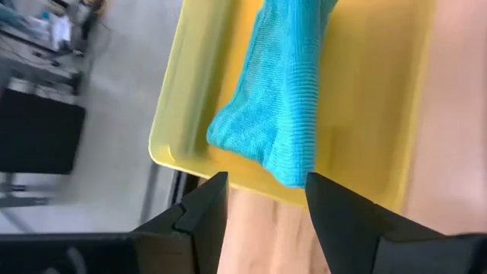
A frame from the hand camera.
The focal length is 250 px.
Does a rightward nudge carry the translucent yellow bin seen at [374, 56] away from the centre or toward the centre of the image? -> away from the centre
If a curtain were drawn across the photo starting from the right edge, would the translucent yellow bin seen at [374, 56] be hidden before the centre is? -> yes
